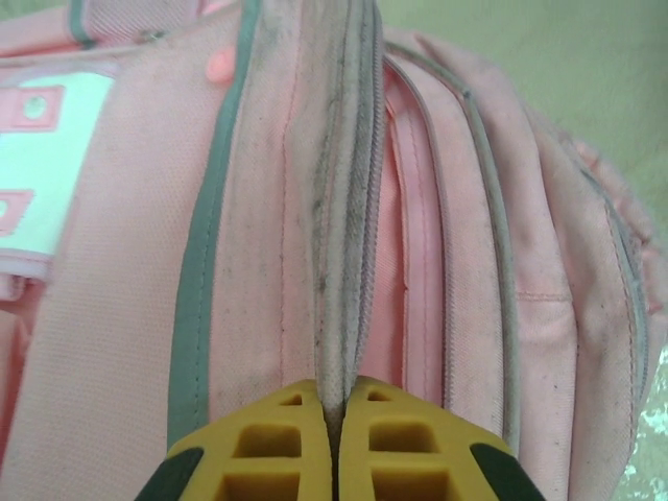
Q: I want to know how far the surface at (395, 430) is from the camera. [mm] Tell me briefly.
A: The depth is 73mm.
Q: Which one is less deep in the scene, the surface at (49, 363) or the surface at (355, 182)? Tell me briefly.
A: The surface at (355, 182), by the look of it.
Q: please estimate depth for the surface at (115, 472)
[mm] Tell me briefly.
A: The depth is 135mm.
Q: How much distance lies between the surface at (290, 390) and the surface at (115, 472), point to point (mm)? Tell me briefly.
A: Approximately 93mm.
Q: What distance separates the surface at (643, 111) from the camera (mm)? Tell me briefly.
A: Depth: 234mm.
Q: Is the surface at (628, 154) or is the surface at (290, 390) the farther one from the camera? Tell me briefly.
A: The surface at (628, 154) is the more distant one.
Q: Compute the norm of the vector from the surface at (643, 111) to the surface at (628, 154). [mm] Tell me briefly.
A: It comes to 30mm.
